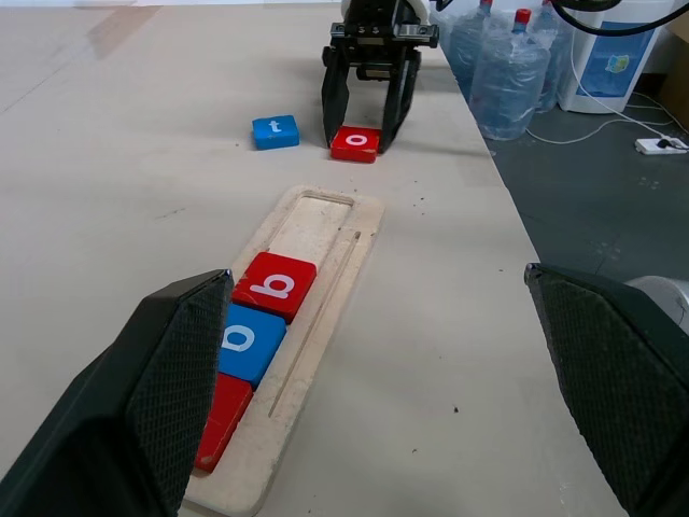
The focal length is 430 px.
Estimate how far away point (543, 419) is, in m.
0.139
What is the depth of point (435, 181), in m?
0.248
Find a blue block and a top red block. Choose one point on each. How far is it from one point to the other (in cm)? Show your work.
Blue block: at (254, 333), depth: about 15.9 cm
Top red block: at (273, 285), depth: about 17.6 cm
Gap across the image: about 1.8 cm
Depth gap = 17.6 - 15.9 = 1.7 cm
Total distance = sqrt(gap across the image^2 + depth gap^2) = sqrt(1.8^2 + 1.7^2) = 2.5 cm
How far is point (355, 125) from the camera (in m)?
0.293
